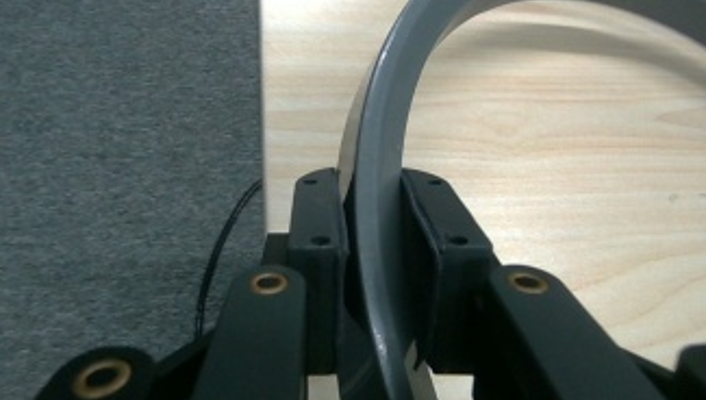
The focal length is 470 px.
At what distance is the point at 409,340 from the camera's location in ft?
0.278

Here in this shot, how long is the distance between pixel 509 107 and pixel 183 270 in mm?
668

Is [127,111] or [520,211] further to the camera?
[127,111]

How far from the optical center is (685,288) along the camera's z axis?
0.567 ft

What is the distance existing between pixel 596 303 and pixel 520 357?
118 millimetres

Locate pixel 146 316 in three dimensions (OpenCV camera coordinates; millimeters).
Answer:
(-314, 176, 708)

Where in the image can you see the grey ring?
[383, 203]

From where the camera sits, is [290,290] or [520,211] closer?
[290,290]

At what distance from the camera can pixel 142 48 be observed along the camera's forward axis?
87.3 centimetres

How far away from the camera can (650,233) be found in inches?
7.02

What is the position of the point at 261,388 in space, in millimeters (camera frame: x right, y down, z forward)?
(-10, 21, 53)

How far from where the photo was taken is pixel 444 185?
9.6 centimetres

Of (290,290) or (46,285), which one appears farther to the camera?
(46,285)

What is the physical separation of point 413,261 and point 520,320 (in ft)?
0.085

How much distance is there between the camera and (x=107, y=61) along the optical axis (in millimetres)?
845

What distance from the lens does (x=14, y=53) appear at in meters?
0.807

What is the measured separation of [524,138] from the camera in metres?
0.181

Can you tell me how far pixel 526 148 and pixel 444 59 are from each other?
0.155ft
